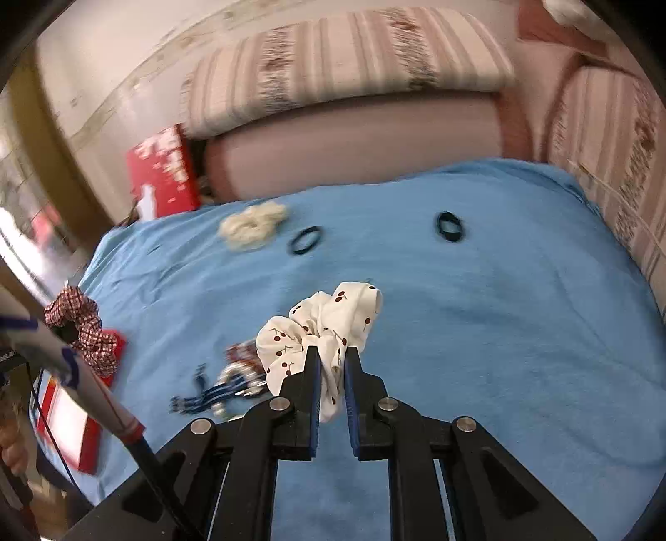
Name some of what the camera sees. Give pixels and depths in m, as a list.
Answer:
- red box [162,174]: 0.511 m
- cherry scrunchie [320,324]: 0.145 m
- blue cloth [478,333]: 0.220 m

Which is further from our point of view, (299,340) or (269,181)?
(269,181)

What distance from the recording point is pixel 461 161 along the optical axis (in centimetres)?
43.5

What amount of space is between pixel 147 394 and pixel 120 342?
0.453 ft

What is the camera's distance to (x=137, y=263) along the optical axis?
1.622 ft

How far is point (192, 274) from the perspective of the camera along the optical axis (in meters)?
0.403

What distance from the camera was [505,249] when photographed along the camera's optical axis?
27.4cm

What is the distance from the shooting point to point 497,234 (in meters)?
0.294

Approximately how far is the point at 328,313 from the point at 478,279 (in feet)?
0.681

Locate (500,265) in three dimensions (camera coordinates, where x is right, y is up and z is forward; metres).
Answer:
(0.209, 0.026, 0.260)

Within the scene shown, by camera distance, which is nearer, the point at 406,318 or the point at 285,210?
the point at 406,318

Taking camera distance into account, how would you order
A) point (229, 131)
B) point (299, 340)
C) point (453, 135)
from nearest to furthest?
1. point (299, 340)
2. point (453, 135)
3. point (229, 131)

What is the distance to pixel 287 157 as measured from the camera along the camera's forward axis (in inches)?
19.51

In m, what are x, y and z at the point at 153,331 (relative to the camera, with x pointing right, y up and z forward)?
(-0.278, -0.071, 0.332)

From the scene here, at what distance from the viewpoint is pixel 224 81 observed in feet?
1.291

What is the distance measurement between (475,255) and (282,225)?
311 mm

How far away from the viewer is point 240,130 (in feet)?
1.576

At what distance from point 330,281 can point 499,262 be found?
0.707 feet
